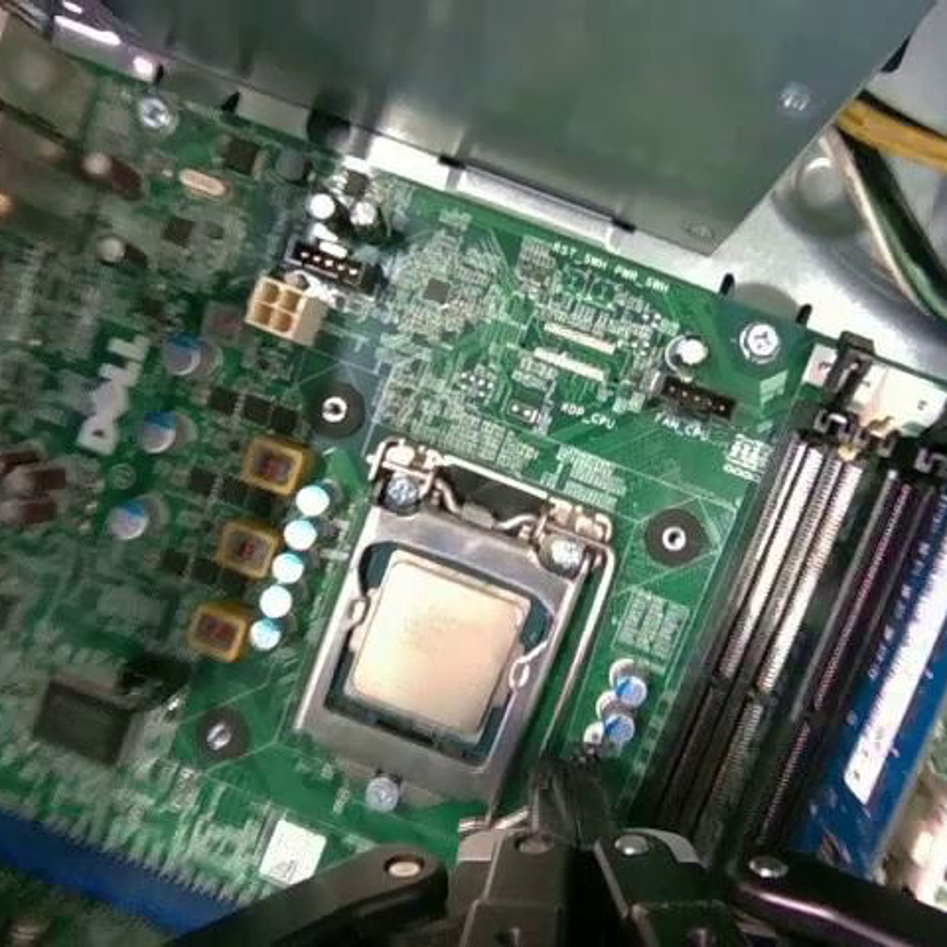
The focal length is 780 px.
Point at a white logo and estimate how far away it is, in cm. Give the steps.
Location: (109, 399)
Edge pixels: (93, 450), (129, 341)
Size in pixels = √((129 - 93)² + (450 - 341)²) = 115 px
True size ≈ 2.5 cm
Distance from the camera = focal length × true size / size in pixels = 780 × 2.5 / 115 = 17.0 cm
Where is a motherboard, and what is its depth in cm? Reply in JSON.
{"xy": [393, 498], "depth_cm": 16.2}
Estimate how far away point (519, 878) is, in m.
0.095
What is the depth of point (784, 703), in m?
0.160
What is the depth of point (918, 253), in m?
0.148
